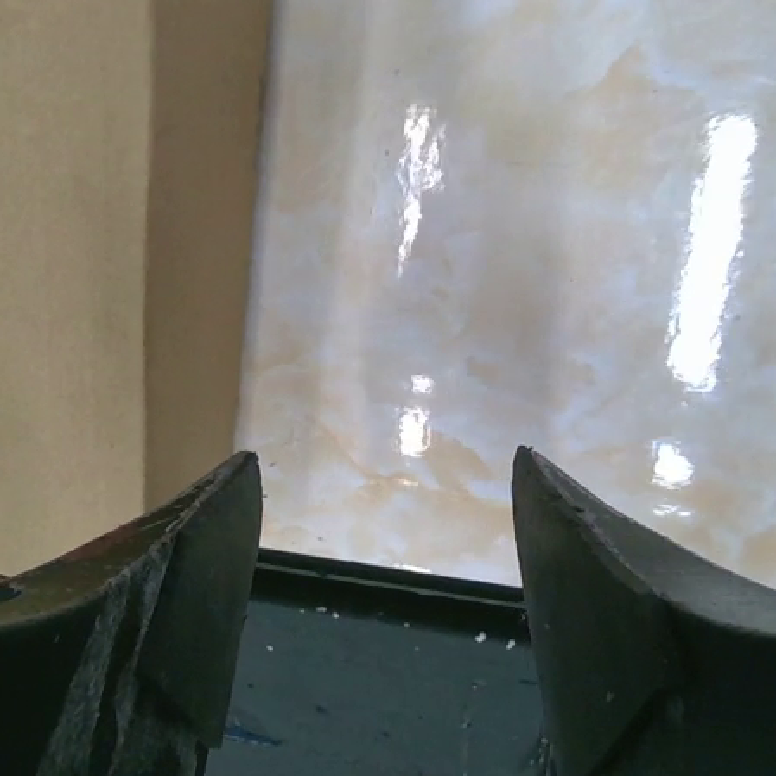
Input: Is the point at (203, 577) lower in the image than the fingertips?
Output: yes
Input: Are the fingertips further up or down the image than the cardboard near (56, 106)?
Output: down
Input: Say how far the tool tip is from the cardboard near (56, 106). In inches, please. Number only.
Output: 4.1
